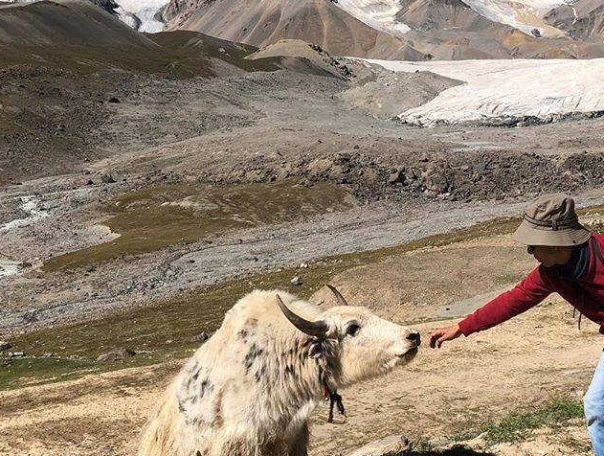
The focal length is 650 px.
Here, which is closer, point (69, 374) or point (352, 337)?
point (352, 337)

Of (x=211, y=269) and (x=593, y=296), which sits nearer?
(x=593, y=296)

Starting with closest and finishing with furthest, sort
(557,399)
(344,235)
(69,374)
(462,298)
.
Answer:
(557,399), (69,374), (462,298), (344,235)

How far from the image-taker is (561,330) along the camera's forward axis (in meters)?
16.9

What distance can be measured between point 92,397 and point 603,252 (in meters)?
11.8

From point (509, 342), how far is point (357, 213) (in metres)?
40.4

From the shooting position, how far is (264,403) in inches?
267

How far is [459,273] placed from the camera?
84.8 feet

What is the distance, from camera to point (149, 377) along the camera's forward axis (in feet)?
50.1

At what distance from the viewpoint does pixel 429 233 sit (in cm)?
4623

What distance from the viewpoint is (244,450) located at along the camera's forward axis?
673 cm

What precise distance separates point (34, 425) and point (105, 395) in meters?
2.01

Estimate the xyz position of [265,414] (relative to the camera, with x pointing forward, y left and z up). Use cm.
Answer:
(673, 38, -194)

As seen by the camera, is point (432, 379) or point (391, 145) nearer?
point (432, 379)

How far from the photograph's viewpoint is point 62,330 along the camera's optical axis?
28482 millimetres

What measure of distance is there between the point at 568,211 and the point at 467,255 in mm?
24234

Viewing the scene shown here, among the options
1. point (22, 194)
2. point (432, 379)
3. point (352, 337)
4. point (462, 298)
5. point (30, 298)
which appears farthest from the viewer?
point (22, 194)

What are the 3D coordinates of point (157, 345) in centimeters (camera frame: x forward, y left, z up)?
(2162, 479, -390)

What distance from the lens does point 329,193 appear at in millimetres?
61285

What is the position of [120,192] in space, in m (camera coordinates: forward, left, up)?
(66.88, 18.64, 3.68)

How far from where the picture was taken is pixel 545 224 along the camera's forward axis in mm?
5057

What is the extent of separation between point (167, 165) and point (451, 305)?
196 feet

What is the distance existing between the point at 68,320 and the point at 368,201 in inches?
1346
